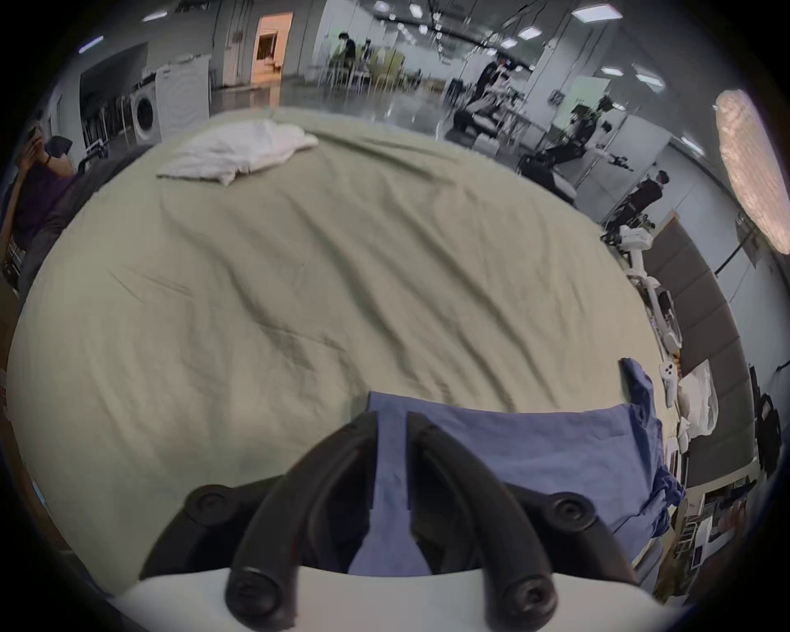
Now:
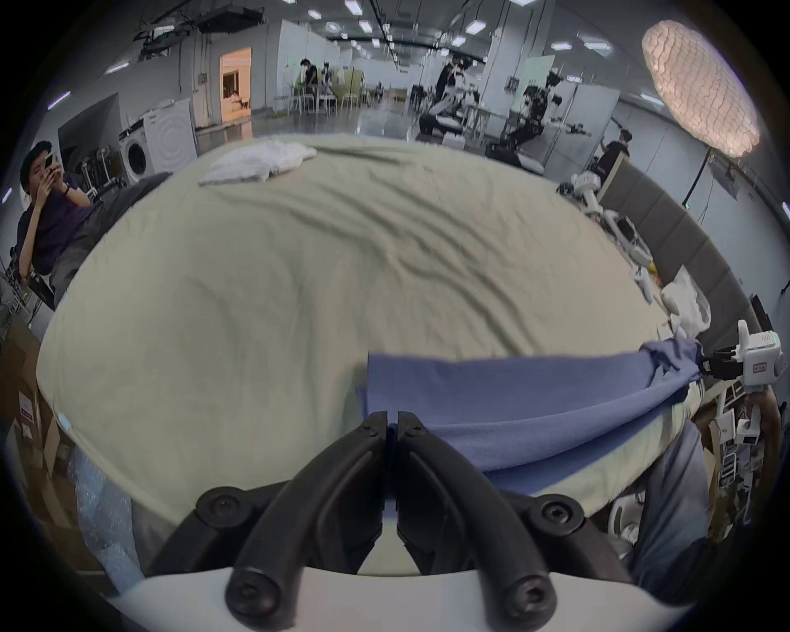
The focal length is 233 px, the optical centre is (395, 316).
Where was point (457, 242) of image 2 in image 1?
[501, 380]
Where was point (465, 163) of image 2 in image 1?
[512, 191]
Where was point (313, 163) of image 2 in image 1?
[307, 158]
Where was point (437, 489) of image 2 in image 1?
on the gripper
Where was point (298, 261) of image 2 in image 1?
[224, 418]
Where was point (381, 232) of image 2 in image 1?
[378, 357]
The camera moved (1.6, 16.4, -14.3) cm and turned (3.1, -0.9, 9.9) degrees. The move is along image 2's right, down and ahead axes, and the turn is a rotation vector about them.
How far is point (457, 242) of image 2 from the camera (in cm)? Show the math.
Match in image 1: (501, 380)
Lens distortion: too large to triangulate
Estimated depth ≈ 33.5 cm
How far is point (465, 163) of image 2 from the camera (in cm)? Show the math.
Match in image 1: (512, 191)
Lens distortion: too large to triangulate
Estimated depth ≈ 65.4 cm
